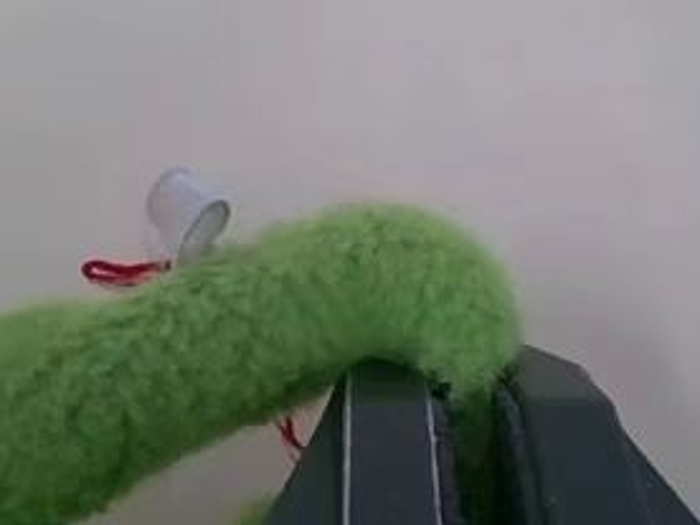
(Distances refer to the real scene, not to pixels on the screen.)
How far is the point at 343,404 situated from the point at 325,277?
11mm

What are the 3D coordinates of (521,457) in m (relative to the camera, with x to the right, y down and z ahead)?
(0.012, 0.014, 0.073)

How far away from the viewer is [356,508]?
6.8 centimetres

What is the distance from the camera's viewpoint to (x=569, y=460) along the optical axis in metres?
0.071

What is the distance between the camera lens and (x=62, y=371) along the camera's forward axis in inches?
3.50

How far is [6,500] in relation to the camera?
0.294 feet

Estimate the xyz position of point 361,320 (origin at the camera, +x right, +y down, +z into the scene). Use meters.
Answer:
(0.001, 0.005, 0.086)

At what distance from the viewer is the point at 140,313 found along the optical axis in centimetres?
9.1

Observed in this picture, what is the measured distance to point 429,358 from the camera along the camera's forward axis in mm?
86

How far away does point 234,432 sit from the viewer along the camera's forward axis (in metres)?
0.091

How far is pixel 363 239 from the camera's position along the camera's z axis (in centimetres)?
8.7

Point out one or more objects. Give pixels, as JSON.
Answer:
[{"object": "green ring", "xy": [84, 450]}]
